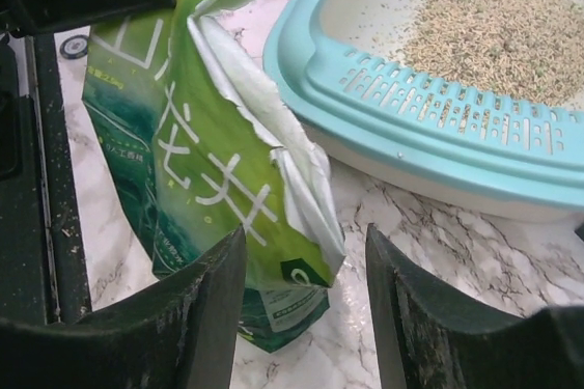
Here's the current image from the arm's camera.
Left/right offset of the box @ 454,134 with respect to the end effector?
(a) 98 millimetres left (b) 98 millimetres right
b
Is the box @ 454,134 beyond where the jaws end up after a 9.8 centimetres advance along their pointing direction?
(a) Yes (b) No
a
